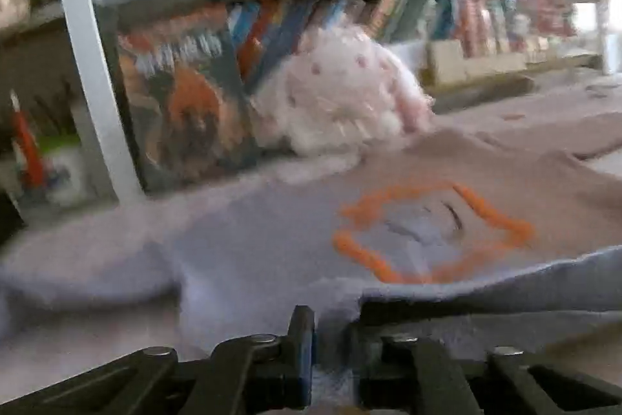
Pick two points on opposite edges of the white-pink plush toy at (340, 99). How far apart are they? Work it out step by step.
Actual span ≈ 16.7 cm
Edge pixels: (326, 29), (349, 145)
Apparent span = √((349 - 326)² + (145 - 29)²) = 118 px
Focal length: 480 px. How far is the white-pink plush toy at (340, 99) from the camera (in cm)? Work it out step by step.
Distance from the camera = focal length · actual span / apparent span = 480 · 16.7 / 118 = 67.9 cm
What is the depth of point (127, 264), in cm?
45.6
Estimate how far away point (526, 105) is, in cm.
75.2
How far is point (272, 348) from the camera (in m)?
0.102
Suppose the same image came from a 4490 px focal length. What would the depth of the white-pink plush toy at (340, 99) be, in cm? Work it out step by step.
Distance from the camera = focal length · actual span / apparent span = 4490 · 16.7 / 118 = 635.4 cm
